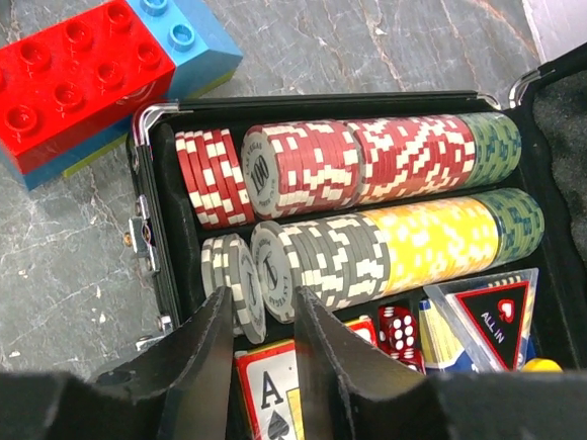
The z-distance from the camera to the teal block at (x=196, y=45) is 163 mm.
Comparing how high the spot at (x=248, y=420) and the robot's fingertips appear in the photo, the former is lower.
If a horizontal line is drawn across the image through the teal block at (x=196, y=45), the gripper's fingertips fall below it.
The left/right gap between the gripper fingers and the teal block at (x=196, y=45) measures 26 mm left.
